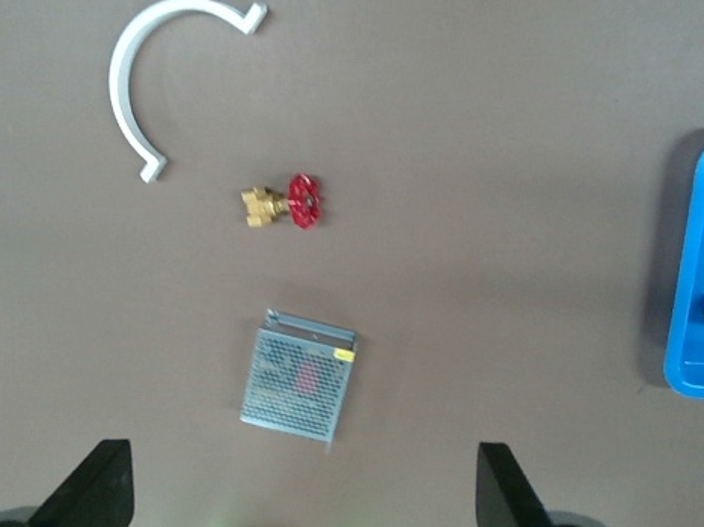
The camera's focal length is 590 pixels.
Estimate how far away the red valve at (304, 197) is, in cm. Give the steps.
Physical span ≈ 5.1 cm
Edges: (304, 173), (304, 228)
Span in the image = 228 − 173 = 55 px
Depth = focal length × physical span / span in the image = 590 × 5.1 / 55 = 54.7 cm
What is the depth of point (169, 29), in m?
0.549
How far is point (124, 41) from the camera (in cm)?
53.8
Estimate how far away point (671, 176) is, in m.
0.549
